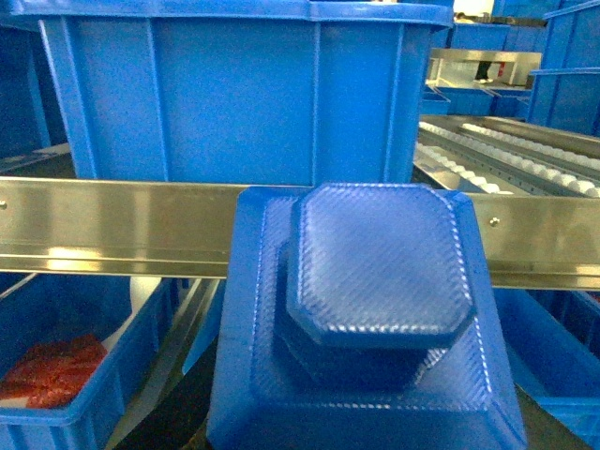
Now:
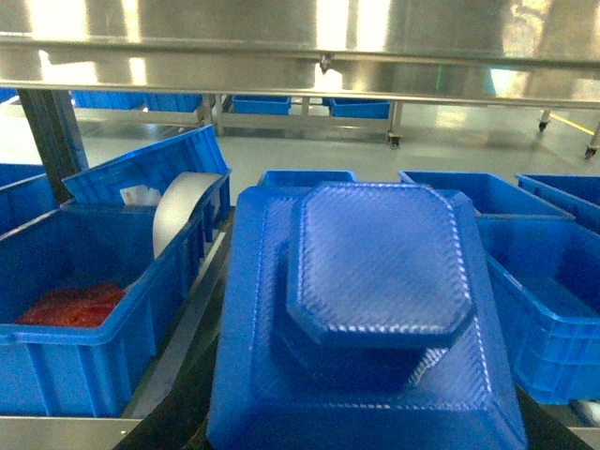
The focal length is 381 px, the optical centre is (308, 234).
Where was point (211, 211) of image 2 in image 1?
hidden
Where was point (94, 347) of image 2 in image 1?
[63, 427]
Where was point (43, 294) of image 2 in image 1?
[29, 349]
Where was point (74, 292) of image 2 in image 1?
[57, 347]
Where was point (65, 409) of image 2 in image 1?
out of view
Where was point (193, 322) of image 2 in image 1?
[161, 381]
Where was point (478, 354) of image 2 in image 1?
on the gripper
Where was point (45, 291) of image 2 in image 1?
[31, 344]
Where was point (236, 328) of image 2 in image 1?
on the gripper
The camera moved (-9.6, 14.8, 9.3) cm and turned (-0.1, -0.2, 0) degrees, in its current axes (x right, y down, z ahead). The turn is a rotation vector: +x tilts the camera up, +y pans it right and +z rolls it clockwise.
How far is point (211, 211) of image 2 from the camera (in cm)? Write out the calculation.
Match in image 1: hidden, so can't triangulate
Depth: about 107.6 cm
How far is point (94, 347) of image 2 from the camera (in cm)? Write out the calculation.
Match in image 1: (63, 427)
Lens distortion: small
With the camera's turn undone = (63, 427) rotated by (0.1, 0.2, 0) degrees = (65, 426)
Shift in y = 426 - 347 = 79 px
Pixels from centre = 426 - 234 = 192 px
Depth = (focal length * move down - pixels from centre * move ahead) / shift = (381 * 14.8 - 192 * 9.3) / 79 = (5638.8 - 1785.6) / 79 = 3853.2 / 79 = 48.8 cm
